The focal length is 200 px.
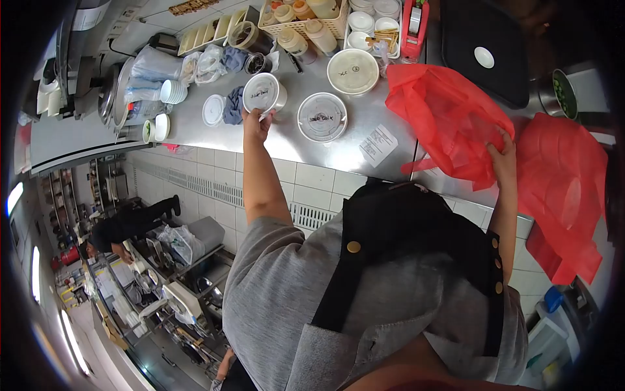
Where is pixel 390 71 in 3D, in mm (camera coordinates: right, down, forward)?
(181, -305, 399)

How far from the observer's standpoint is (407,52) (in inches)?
15.78

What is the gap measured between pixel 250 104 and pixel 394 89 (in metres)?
0.42

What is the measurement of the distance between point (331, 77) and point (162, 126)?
3.085 ft

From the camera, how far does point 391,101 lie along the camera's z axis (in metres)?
0.44

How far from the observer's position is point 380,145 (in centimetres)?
54.2

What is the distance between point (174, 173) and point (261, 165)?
2.38m

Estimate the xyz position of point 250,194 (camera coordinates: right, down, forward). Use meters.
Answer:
(-0.140, -0.003, 0.411)

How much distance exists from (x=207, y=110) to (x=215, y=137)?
12.4 cm

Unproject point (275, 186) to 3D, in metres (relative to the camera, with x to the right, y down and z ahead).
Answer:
(-0.094, -0.021, 0.451)

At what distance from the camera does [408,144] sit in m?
0.52

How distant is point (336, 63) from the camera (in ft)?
1.47

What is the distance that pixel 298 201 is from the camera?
1.58 m

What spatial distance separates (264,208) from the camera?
389 mm

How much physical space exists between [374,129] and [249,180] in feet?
1.20

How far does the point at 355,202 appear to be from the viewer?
28.3 cm

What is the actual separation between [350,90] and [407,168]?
27.1 cm

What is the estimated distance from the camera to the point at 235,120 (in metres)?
0.65
